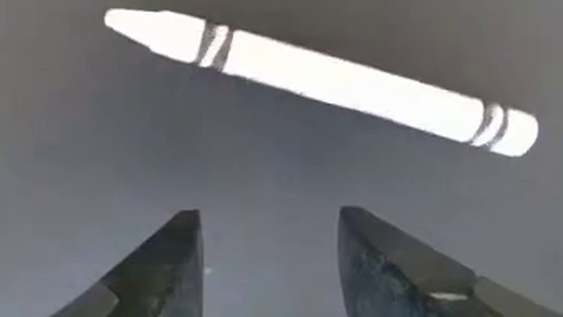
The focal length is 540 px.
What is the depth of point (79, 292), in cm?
13.1
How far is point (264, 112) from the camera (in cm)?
11.8
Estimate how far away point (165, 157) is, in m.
0.121
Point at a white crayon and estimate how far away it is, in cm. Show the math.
Position in the image: (320, 82)
Endpoints: (106, 15), (535, 139)
Size in the image = sqrt((535 - 106)^2 + (139 - 15)^2) = 447 px
Real size: about 9.8 cm
Depth = focal length * real size / size in the image = 540 * 9.8 / 447 = 11.8 cm
